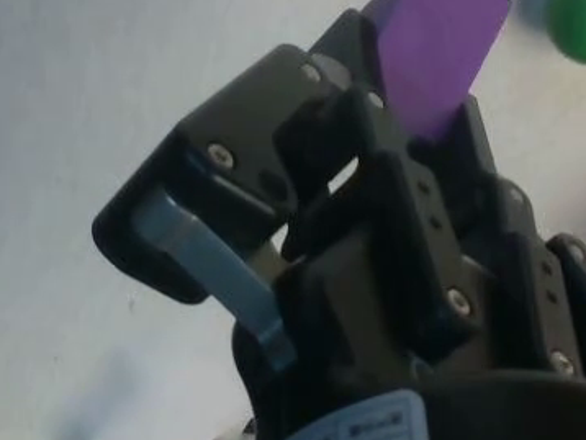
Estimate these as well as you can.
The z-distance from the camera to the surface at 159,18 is 421 millimeters.
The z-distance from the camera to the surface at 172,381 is 573 millimeters.
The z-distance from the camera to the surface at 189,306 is 540 millimeters.
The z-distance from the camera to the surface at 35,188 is 478 millimeters.
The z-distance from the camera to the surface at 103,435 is 595 millimeters.
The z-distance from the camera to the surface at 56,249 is 506 millimeters.
